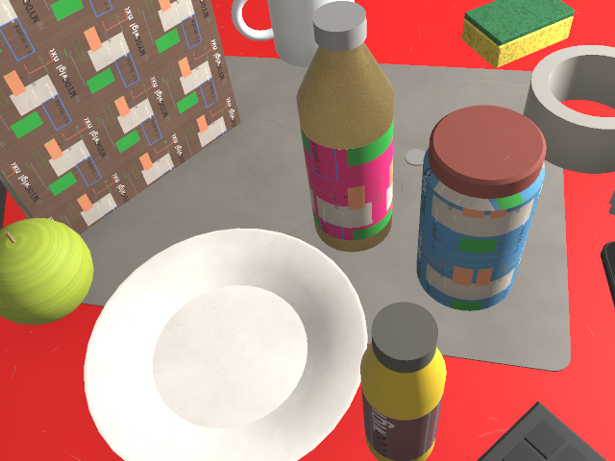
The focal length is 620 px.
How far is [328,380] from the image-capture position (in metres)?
0.400

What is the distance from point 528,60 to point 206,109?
0.308 meters

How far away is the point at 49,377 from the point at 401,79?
0.397m

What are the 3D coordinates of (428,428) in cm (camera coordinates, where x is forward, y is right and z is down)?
(33.3, 6.4, 10.6)

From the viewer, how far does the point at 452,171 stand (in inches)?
13.32

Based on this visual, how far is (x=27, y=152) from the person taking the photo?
438mm

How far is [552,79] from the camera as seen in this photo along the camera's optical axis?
0.520m

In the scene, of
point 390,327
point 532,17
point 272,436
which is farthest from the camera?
point 532,17

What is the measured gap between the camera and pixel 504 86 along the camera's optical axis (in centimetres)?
57.2

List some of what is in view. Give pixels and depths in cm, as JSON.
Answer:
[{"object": "jar", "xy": [478, 205], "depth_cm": 34.4}, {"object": "sponge", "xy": [515, 28], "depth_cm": 57.4}, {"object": "bottle", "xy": [402, 383], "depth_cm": 29.3}]

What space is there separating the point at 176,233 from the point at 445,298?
0.718ft

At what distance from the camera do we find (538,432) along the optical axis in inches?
14.31

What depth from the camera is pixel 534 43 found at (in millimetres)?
589

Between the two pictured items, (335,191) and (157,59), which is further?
(157,59)

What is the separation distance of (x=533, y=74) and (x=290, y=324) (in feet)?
0.927

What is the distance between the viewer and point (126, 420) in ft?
1.296

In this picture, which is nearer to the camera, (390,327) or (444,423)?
(390,327)

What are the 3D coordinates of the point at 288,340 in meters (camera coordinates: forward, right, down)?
(0.430, -0.013, 0.076)
